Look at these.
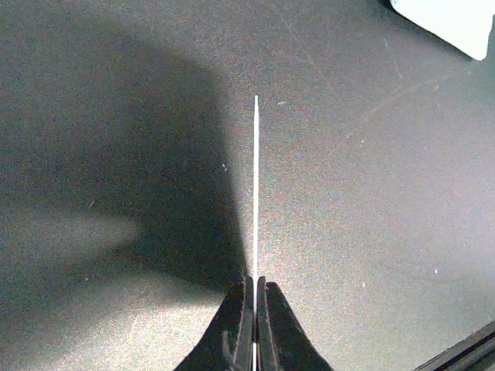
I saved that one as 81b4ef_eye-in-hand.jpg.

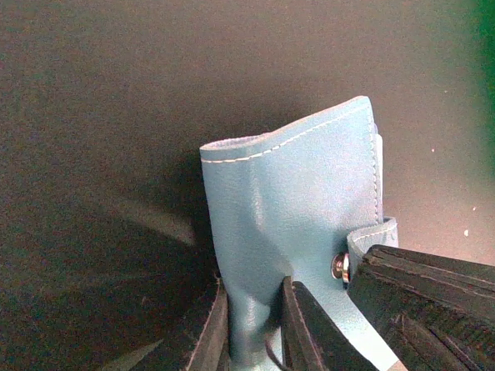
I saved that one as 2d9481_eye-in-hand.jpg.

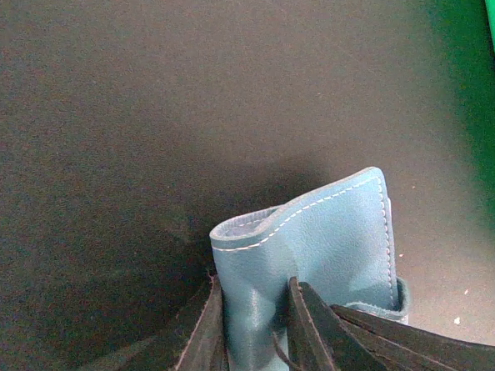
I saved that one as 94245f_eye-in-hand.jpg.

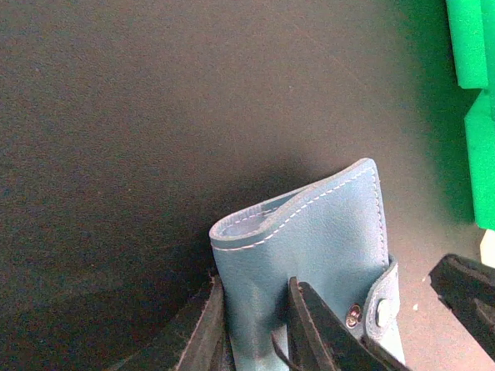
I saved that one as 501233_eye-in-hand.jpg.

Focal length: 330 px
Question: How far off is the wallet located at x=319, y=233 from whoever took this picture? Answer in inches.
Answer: 3.8 inches.

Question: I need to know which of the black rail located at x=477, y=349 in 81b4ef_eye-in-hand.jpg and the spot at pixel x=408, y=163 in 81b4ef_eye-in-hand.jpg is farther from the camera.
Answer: The black rail located at x=477, y=349 in 81b4ef_eye-in-hand.jpg.

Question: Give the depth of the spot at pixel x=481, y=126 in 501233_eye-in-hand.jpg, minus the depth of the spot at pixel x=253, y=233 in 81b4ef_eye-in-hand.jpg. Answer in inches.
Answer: 2.6 inches.

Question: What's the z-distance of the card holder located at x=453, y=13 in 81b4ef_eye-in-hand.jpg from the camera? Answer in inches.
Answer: 7.3 inches.

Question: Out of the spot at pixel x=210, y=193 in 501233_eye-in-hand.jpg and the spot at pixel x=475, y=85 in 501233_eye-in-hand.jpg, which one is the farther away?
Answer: The spot at pixel x=475, y=85 in 501233_eye-in-hand.jpg.

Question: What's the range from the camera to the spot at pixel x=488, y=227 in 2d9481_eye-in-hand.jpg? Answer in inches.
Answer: 9.3 inches.

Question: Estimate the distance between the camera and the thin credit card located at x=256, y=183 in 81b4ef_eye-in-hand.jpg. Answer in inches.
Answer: 5.1 inches.

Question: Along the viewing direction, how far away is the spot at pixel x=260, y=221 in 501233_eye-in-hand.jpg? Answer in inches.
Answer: 3.5 inches.

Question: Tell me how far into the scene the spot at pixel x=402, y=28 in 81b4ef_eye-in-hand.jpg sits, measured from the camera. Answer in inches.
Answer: 6.6 inches.

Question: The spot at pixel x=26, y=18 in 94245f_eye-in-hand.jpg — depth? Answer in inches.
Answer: 2.7 inches.

